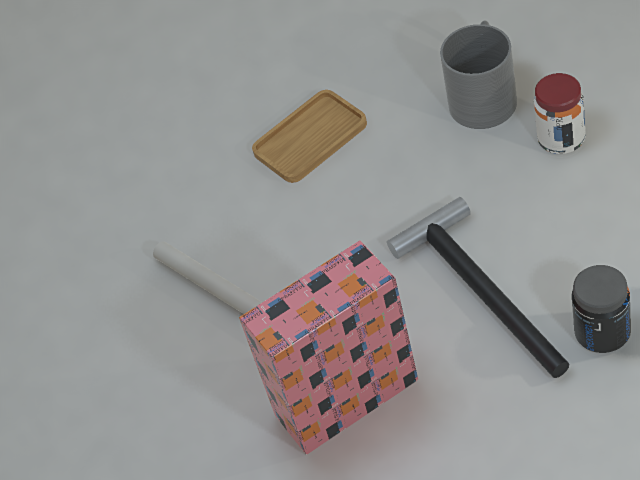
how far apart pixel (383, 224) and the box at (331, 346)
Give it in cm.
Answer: 34
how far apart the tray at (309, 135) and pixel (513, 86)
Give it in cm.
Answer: 28
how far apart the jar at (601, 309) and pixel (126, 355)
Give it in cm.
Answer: 59
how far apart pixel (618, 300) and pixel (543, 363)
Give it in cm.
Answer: 12
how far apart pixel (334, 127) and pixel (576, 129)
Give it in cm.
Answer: 33
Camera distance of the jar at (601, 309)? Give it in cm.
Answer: 176
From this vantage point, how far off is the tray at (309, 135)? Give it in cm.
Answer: 212
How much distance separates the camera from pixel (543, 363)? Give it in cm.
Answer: 181
